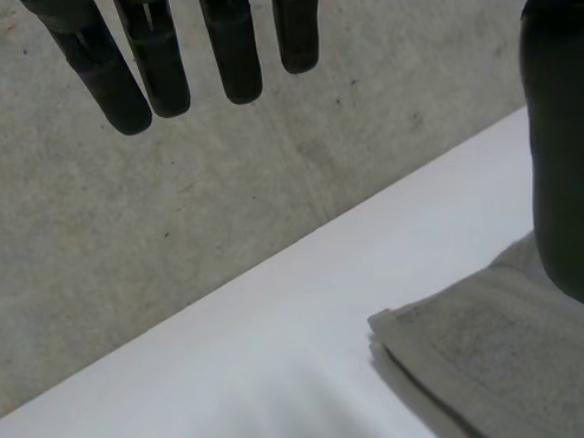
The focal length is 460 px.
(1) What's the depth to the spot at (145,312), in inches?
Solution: 24.6 inches from the camera.
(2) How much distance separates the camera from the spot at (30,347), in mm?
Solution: I'd say 583 millimetres.
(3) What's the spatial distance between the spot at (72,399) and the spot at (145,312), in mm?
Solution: Around 140 millimetres, point to point.
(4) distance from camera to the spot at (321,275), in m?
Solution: I'd estimate 0.533 metres.
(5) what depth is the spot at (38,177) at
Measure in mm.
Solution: 570 millimetres, roughly.
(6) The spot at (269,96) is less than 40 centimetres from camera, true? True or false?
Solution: false
